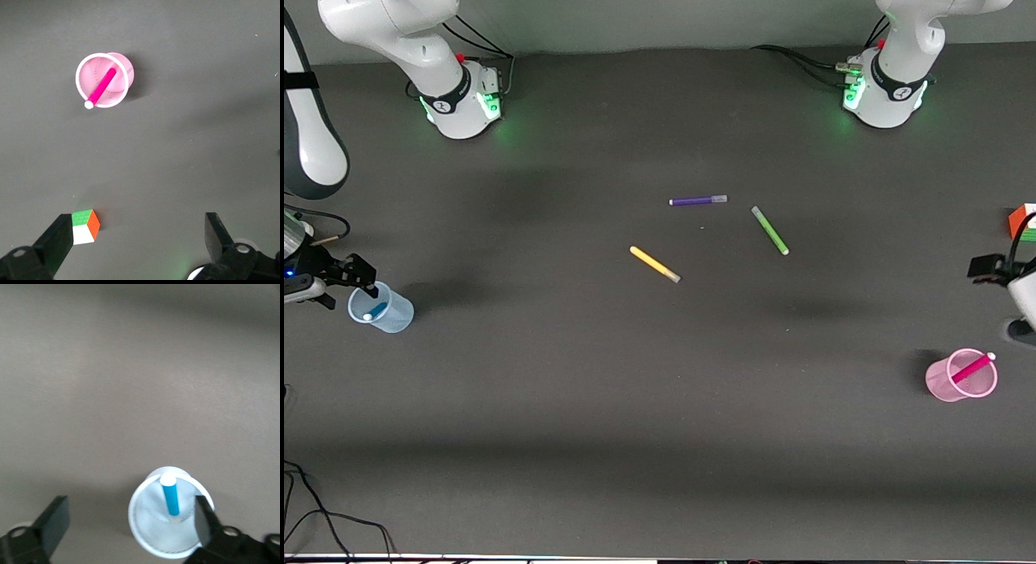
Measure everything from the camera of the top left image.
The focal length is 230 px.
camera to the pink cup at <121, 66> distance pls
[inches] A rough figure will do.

roughly 15 in

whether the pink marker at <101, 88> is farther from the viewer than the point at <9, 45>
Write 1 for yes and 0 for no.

0

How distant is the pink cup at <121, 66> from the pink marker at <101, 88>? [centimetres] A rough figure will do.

roughly 5 cm

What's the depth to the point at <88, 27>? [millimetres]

roughly 447 mm

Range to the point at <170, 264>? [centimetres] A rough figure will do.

roughly 68 cm

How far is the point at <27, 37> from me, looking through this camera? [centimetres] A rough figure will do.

roughly 47 cm

